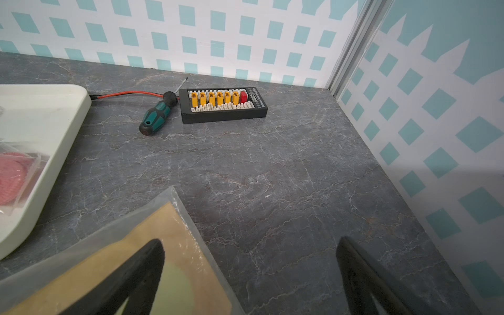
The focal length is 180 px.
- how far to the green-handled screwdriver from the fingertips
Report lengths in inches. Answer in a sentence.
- The distance from the fingertips to the green-handled screwdriver is 8.7 in.
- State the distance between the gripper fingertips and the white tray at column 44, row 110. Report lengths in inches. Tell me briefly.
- Distance from the fingertips to the white tray: 13.4 in.
